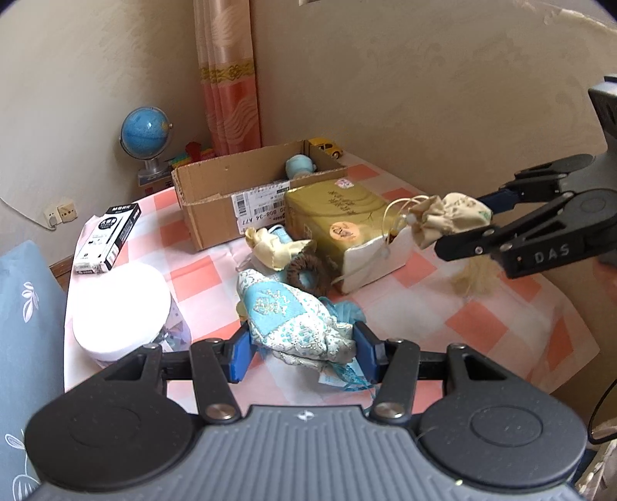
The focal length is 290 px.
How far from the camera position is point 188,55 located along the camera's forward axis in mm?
929

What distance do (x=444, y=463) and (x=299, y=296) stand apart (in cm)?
11.5

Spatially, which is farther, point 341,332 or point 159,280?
point 159,280

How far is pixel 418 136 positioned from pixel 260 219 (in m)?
0.304

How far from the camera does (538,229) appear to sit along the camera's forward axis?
0.382 ft

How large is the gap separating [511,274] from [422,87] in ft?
1.275

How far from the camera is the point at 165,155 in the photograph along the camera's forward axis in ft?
3.719

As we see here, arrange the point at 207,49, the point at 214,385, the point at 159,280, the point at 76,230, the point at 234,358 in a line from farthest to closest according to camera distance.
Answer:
the point at 76,230 → the point at 207,49 → the point at 159,280 → the point at 234,358 → the point at 214,385

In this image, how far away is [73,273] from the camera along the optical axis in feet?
1.075

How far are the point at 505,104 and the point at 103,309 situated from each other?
511mm

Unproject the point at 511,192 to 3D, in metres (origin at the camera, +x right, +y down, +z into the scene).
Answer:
(0.183, -0.059, 0.202)

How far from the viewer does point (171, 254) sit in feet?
1.172

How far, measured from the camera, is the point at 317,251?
0.993ft

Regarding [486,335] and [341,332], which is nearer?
[341,332]

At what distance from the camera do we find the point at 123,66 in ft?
2.629

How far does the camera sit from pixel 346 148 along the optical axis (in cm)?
61.1

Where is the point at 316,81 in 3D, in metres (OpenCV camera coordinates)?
(0.026, -0.425, 0.593)

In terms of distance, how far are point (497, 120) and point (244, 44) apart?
2.606 feet

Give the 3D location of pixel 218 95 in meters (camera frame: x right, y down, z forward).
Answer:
(-0.277, -0.524, 0.786)

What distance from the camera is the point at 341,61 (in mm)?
497

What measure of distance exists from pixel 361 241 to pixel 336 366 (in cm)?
14.9

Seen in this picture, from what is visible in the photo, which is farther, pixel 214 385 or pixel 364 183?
pixel 364 183

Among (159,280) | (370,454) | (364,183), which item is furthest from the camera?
(364,183)
